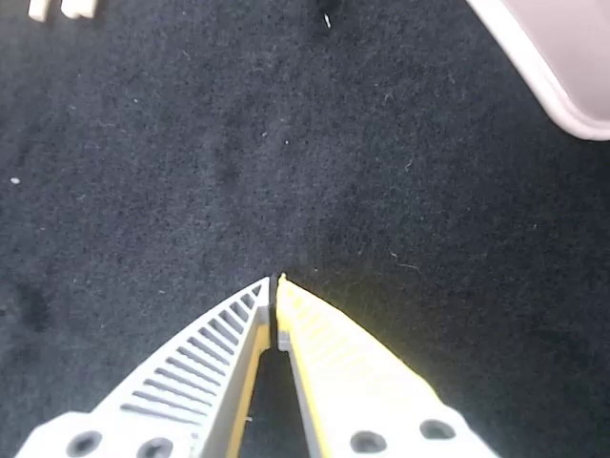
> please estimate depth for the point at (576, 216)
Approx. 13.9 centimetres.
> Kindly provide the distance between the point at (514, 268) and the point at (576, 216).
Approx. 2.7 centimetres.
> What is the true 3D distance from the point at (68, 431) to the point at (579, 114)?
Approx. 16.1 centimetres.
